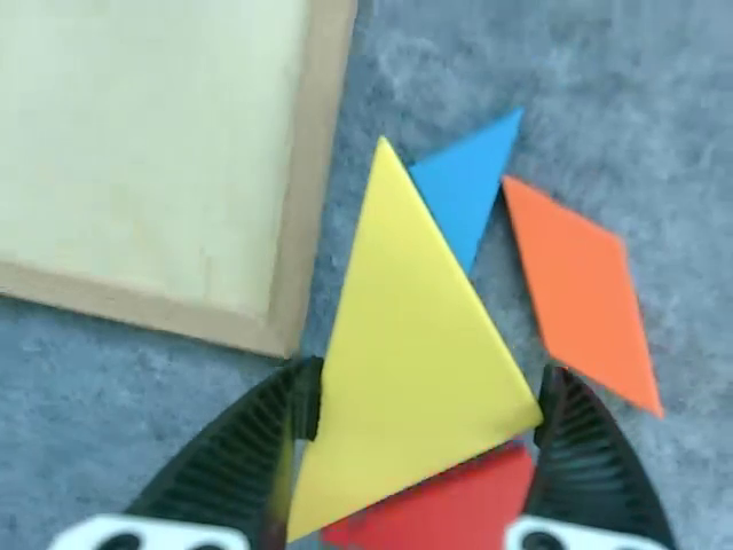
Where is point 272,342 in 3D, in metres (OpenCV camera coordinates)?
(-0.031, 0.019, 0.148)

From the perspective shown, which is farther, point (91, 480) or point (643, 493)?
point (91, 480)

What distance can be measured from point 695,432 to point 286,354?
119 millimetres

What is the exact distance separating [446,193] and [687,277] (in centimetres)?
7.0

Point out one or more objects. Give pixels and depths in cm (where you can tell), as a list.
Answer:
- yellow triangle (401, 309)
- square wooden tray (307, 172): 14.4 cm
- blue triangle (466, 195): 13.6 cm
- orange parallelogram (580, 293): 13.5 cm

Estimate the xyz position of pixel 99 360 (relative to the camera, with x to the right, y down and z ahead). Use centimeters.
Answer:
(-8.7, 2.6, 16.1)

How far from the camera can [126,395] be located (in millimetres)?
162

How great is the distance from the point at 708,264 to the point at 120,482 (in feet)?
0.614

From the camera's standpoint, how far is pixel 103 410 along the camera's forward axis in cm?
16.4

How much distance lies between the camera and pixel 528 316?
147 millimetres

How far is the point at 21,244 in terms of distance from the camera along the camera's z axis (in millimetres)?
153

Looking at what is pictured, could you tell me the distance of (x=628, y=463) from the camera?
8.9 cm

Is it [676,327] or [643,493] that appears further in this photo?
[676,327]

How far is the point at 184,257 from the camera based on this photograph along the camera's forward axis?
0.496 feet

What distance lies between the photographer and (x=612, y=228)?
0.140 m

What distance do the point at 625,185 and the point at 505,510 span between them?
95 millimetres

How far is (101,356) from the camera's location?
0.161 metres
